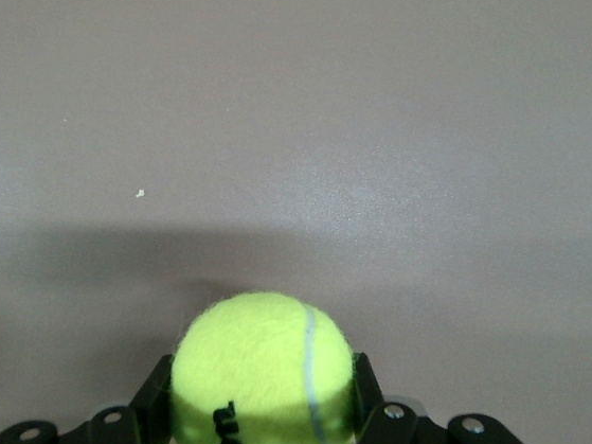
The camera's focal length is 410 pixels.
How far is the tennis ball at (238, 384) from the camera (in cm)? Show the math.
Physical span: about 5.9 cm
Opposite edges: (171, 384), (351, 384)
Span in pixels = 351 - 171 = 180 px
Depth = focal length * physical span / span in pixels = 410 * 5.9 / 180 = 13.4 cm
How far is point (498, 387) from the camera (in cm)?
22.9
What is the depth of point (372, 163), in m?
0.228
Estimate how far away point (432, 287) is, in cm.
22.8
